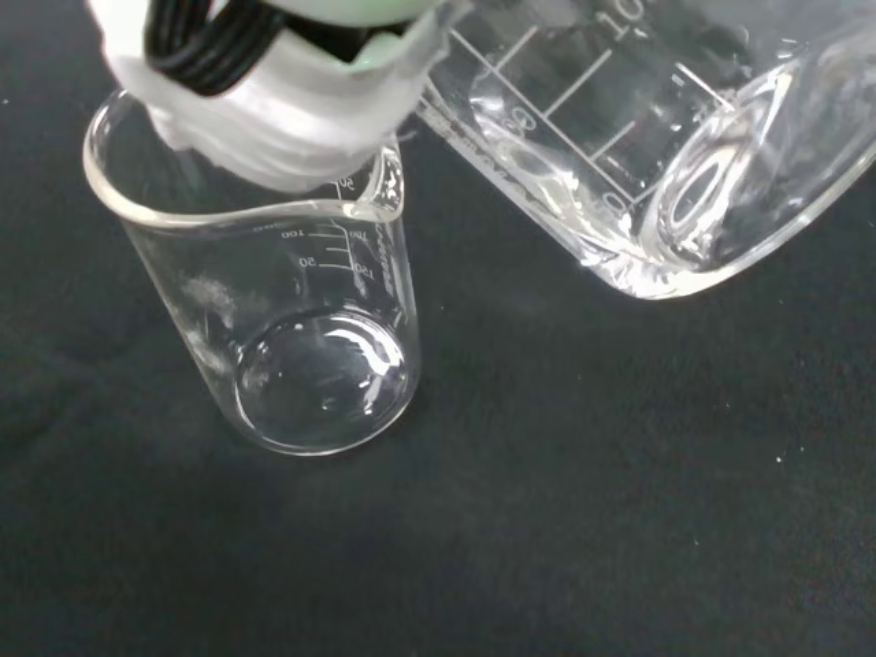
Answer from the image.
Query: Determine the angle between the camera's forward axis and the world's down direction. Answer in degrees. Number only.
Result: 40
